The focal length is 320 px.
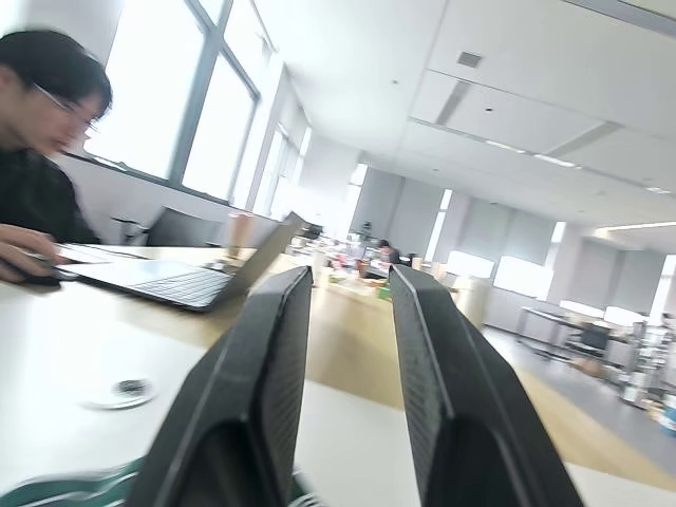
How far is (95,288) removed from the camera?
47.2 centimetres

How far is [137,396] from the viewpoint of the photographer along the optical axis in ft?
0.89

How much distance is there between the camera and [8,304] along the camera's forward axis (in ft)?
1.13

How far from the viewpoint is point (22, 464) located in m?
0.19

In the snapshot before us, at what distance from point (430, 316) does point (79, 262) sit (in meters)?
0.70

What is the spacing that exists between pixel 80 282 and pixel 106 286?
1.35 inches

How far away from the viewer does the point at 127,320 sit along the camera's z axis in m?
0.40

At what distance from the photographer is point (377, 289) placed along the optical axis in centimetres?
144.2

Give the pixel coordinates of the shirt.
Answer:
(63, 494)

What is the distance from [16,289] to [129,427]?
0.964 ft

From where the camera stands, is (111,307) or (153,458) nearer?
(153,458)

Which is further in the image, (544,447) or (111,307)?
(111,307)

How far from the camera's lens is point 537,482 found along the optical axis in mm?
46

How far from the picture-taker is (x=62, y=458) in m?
0.20

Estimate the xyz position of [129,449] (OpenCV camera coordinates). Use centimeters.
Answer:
(-14.6, 12.6, 22.1)

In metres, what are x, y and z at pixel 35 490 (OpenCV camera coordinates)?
(-0.164, 0.120, 0.167)

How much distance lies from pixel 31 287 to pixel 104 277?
0.365ft
